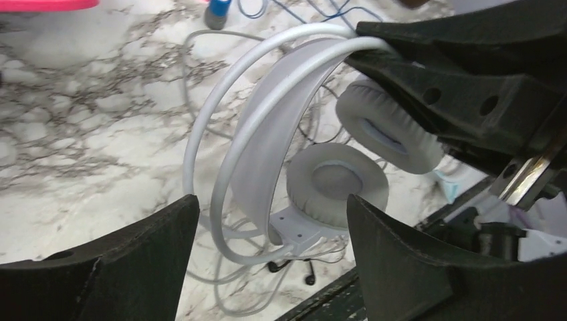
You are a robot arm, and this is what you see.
Question: What is the depth value of point [426, 223]? Use a full sentence.
Answer: From the viewpoint of this photo, point [426, 223] is 21.9 in away.

Question: How much further from the lens than point [220, 184] is point [315, 42]? Use a full sentence.
Answer: The front-to-back separation from point [220, 184] back to point [315, 42] is 1.0 in.

Question: At what distance from the camera does point [180, 194] appear? Use a full sentence.
Answer: From the lens, point [180, 194] is about 15.4 in away.

Question: What distance separates point [124, 88] from the camera? Use a full sentence.
Answer: In this image, the depth of point [124, 88] is roughly 14.9 in.

